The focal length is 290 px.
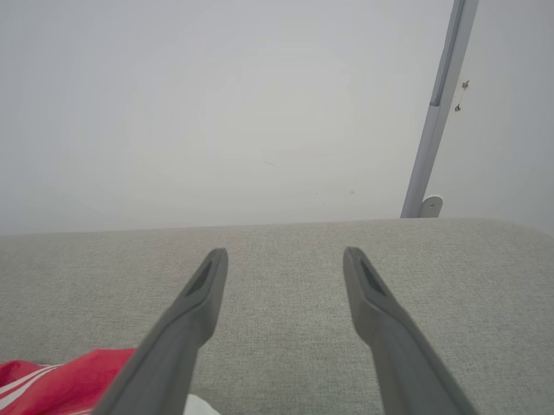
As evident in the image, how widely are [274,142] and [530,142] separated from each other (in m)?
0.498

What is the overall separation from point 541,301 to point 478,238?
3.90 inches

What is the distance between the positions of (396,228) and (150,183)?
0.396m

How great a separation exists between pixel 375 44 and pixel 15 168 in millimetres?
599

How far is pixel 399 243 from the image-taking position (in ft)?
1.115

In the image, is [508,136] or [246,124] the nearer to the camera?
[246,124]

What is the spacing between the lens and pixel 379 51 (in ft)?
1.291

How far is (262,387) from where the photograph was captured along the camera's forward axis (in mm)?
207

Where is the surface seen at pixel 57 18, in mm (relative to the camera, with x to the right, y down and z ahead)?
(-286, -247, 357)

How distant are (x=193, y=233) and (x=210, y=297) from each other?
0.979ft

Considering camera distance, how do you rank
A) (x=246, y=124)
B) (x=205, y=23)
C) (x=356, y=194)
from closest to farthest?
(x=205, y=23) → (x=246, y=124) → (x=356, y=194)

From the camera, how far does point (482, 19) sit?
0.416 metres

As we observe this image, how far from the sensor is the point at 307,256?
1.057 ft

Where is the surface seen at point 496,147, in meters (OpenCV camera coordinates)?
(0.422, -0.115, 0.537)

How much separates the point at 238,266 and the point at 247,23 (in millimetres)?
314

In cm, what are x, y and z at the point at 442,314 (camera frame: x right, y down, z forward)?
(14.9, 9.6, 25.3)

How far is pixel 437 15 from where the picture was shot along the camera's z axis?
370mm

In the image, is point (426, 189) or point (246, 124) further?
point (426, 189)

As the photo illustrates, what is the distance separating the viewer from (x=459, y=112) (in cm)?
49.8

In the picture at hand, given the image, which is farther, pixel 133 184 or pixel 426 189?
pixel 426 189

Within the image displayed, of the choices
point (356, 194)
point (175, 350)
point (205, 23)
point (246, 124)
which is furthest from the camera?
point (356, 194)

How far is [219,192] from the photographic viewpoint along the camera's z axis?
50.4 cm

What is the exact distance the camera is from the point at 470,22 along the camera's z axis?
0.417 meters
